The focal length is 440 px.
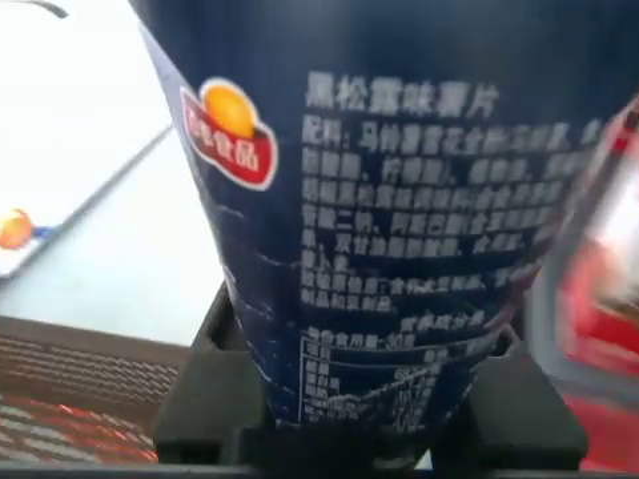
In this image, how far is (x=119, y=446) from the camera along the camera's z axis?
1.187 feet

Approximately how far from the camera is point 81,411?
1.254 ft

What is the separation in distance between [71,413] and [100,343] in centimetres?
8.9

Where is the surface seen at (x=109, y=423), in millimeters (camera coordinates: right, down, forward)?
(-181, 160, 375)

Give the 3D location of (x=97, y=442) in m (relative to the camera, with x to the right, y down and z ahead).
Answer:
(-0.187, 0.172, 0.365)

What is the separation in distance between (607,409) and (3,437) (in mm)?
457

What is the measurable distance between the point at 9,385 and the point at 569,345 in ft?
1.478

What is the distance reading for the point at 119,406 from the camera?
14.51 inches

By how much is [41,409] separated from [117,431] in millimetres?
80

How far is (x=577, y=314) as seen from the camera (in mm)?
246

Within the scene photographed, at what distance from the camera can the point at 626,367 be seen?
0.794ft

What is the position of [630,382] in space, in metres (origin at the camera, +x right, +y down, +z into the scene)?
(0.173, 0.080, 0.245)

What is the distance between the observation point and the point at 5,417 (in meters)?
0.381

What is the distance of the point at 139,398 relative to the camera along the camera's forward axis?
357 millimetres

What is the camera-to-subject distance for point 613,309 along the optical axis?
221mm

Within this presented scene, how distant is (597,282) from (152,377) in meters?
0.306

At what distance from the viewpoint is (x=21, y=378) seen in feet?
1.241
